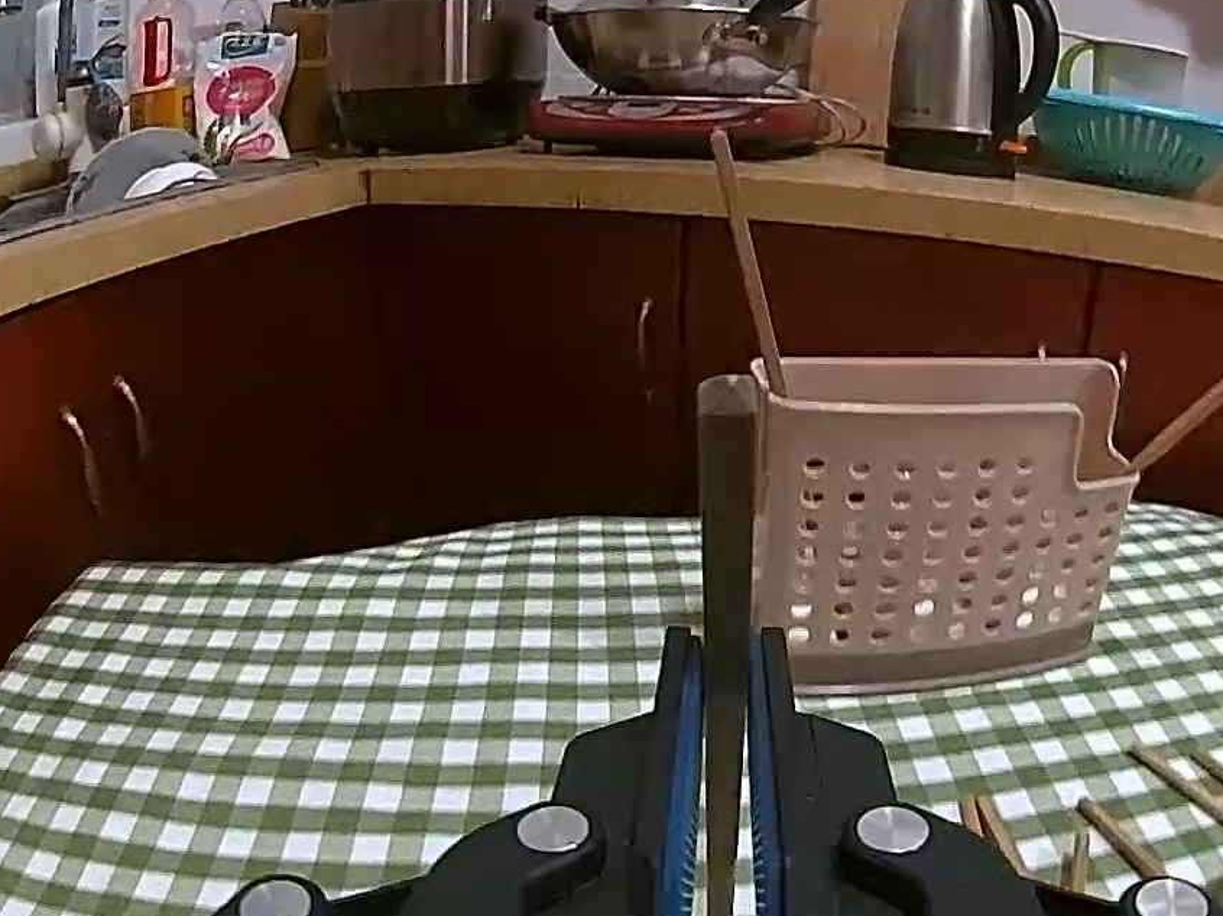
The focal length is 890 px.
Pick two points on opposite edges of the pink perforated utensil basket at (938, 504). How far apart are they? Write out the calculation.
True size ≈ 15.5 cm
Edges: (944, 359), (944, 681)
Apparent size = 681 − 359 = 322 px
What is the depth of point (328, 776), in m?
0.329
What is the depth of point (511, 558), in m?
0.515
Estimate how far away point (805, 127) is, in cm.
97.0
